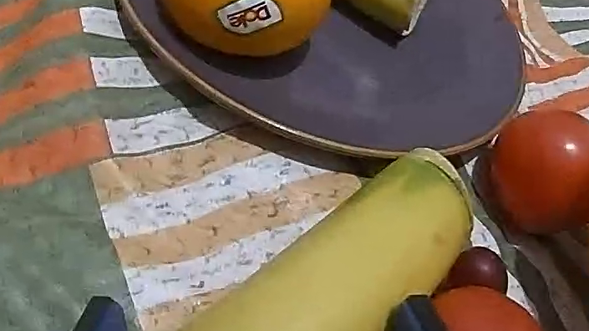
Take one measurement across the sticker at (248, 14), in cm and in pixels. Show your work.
True size ≈ 1.9 cm
Edge pixels: (222, 25), (276, 3)
Size in pixels = √((276 − 222)² + (25 − 3)²) = 58 px
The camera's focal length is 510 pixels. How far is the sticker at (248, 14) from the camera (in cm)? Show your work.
Distance from the camera = focal length × true size ÷ size in pixels = 510 × 1.9 ÷ 58 = 16.7 cm
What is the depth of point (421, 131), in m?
0.183
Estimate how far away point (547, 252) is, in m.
0.177
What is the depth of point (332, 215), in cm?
13.8
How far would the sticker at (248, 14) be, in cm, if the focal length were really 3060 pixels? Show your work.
Distance from the camera = focal length × true size ÷ size in pixels = 3060 × 1.9 ÷ 58 = 100.2 cm
